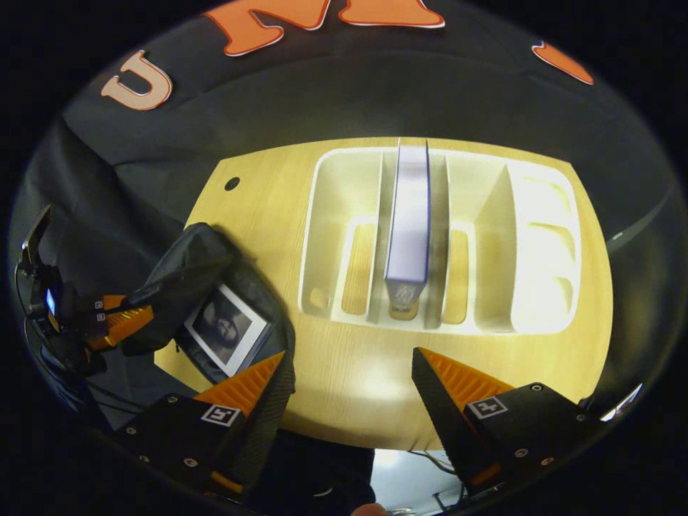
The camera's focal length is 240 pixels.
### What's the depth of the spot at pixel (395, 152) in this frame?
9.9 in

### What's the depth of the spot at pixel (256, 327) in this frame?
14.5 in

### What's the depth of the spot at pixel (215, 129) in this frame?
18.5 in

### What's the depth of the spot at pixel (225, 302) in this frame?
15.7 in

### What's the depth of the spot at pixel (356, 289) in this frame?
15.2 in

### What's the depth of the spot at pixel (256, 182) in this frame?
22.5 in

